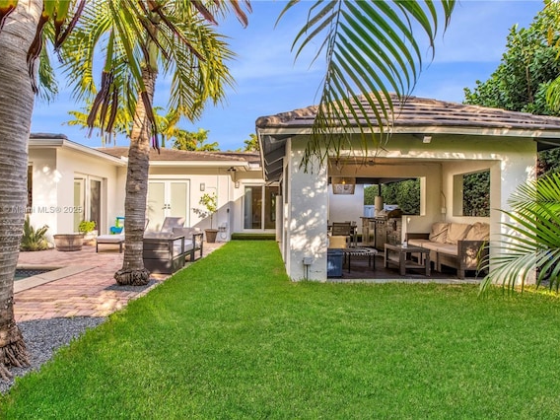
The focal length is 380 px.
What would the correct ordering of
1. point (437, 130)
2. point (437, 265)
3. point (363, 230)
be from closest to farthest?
point (437, 130), point (437, 265), point (363, 230)

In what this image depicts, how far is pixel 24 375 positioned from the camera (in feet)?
11.8

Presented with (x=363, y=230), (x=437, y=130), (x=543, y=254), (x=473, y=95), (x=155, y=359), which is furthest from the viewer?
(x=363, y=230)

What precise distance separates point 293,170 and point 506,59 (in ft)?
30.9

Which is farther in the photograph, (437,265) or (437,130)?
(437,265)

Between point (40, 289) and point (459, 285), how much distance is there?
874 cm

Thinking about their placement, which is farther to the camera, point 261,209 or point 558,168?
point 261,209

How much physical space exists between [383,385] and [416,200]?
15.8 meters

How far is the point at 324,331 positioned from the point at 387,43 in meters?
4.39

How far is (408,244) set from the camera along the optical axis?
1190cm

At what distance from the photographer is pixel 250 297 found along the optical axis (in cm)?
685

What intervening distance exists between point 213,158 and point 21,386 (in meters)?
15.4

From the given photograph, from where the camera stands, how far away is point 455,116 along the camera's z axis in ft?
27.0

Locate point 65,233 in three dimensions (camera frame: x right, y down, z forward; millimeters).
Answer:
(-8093, 875, 13997)

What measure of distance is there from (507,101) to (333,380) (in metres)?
12.8

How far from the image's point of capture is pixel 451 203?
12087 millimetres

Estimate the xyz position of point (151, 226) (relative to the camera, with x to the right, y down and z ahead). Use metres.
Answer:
(-6.31, 0.80, 18.29)

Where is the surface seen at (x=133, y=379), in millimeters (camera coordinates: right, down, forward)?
(-1387, 1600, 3526)

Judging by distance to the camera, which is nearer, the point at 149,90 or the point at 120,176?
the point at 149,90

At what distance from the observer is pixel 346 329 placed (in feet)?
16.8

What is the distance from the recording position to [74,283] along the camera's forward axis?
7.95 metres

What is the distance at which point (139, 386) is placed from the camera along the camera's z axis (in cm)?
337

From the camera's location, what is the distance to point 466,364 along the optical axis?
404 centimetres
